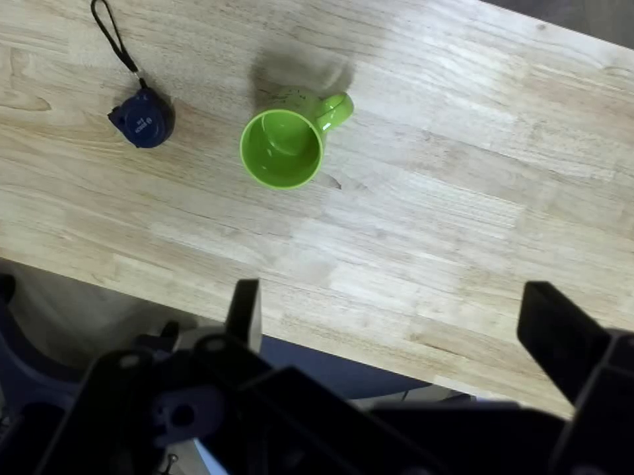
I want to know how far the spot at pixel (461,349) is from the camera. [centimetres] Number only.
72.7

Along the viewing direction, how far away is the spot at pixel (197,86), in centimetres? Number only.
56.0

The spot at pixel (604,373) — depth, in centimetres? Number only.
9.9

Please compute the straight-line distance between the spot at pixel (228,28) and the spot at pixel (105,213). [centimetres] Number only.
30.9

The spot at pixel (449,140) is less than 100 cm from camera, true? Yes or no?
Yes.

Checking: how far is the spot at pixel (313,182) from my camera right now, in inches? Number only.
23.9

